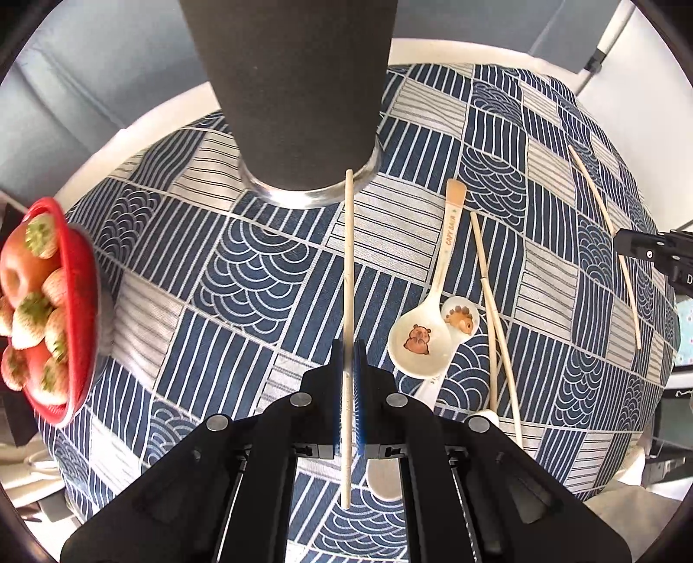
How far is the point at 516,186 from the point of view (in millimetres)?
197

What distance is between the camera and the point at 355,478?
143 millimetres

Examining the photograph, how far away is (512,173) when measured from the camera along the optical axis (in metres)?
0.20

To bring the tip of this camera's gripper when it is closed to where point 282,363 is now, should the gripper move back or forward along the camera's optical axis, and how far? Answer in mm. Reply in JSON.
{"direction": "forward", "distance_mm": 30}

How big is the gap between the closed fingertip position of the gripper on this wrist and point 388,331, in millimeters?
46

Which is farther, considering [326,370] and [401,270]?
[401,270]

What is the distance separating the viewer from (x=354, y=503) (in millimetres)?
138

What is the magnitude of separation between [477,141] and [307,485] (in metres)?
0.32

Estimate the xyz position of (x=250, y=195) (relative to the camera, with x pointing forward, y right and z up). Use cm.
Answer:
(18.7, -7.1, 6.5)

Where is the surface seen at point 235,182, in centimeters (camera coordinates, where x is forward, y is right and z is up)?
(19.0, -8.7, 7.9)

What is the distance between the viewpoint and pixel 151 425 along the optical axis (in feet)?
0.47

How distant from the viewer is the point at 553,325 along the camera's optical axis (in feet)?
0.56

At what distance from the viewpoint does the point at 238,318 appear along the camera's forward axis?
166 millimetres

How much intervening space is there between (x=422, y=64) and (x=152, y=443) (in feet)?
1.57

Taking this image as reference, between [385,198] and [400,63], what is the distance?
218 mm

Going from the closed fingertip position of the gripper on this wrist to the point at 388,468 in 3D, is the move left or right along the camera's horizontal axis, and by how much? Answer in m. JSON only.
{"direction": "right", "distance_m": 0.026}

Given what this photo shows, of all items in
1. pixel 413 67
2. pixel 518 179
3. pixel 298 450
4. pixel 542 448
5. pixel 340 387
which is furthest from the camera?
pixel 413 67

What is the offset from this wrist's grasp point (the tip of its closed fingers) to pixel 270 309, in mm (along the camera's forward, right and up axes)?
(37, -48, 17)

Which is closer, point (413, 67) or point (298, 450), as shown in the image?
point (298, 450)

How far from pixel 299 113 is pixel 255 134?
0.102 feet

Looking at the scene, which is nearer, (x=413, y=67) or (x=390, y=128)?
(x=390, y=128)

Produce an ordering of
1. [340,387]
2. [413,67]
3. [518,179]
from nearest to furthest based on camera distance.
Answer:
[340,387] < [518,179] < [413,67]

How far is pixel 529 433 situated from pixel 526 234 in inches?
6.57

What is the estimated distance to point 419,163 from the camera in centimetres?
19.9

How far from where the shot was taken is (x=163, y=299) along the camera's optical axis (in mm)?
167

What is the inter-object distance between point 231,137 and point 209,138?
23 mm

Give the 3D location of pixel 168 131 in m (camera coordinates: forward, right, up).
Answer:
(0.210, -0.193, 0.165)
